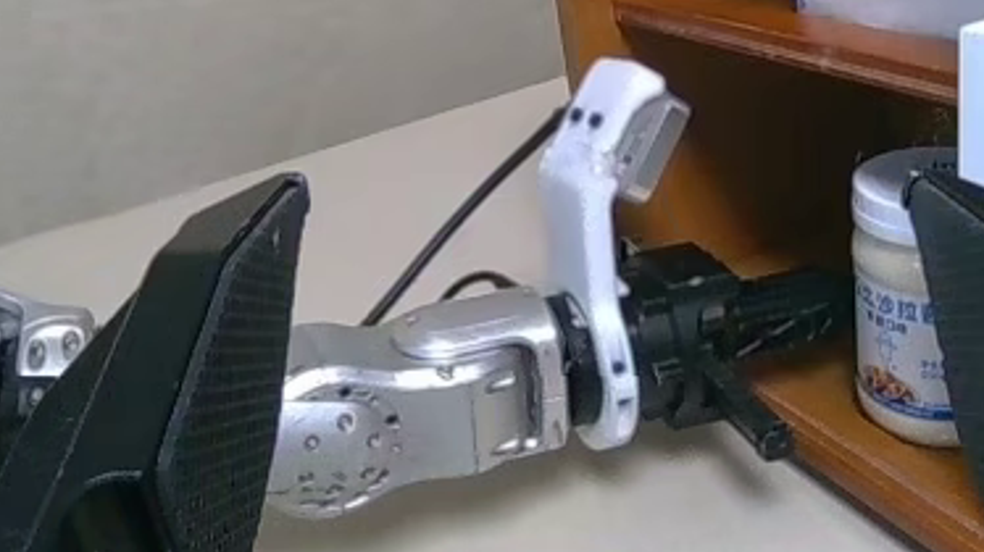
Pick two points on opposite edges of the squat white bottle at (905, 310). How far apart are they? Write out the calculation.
Physical span ≈ 9.5 cm
Edge pixels: (905, 151), (905, 437)
Span in the image = 437 - 151 = 286 px
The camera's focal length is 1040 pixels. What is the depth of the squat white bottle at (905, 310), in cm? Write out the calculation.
Depth = focal length · physical span / span in the image = 1040 · 9.5 / 286 = 34.5 cm
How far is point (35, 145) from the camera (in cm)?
86.3
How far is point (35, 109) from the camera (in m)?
0.857
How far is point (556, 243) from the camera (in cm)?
35.7
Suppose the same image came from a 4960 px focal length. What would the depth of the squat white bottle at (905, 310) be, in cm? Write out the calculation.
Depth = focal length · physical span / span in the image = 4960 · 9.5 / 286 = 164.8 cm
